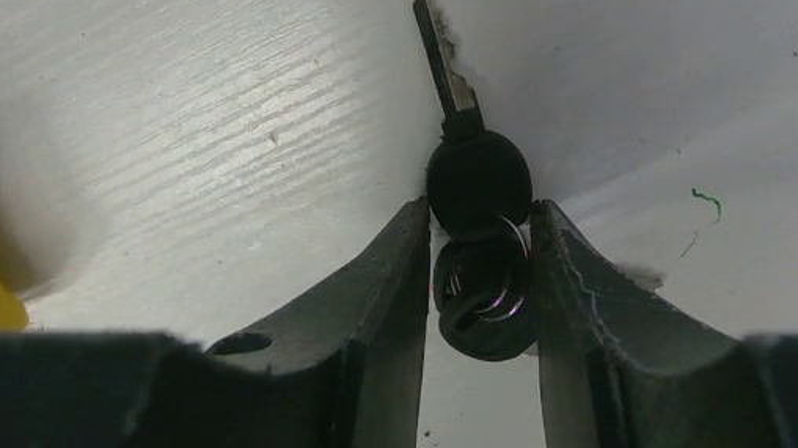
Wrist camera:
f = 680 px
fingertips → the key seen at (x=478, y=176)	0.4 inches
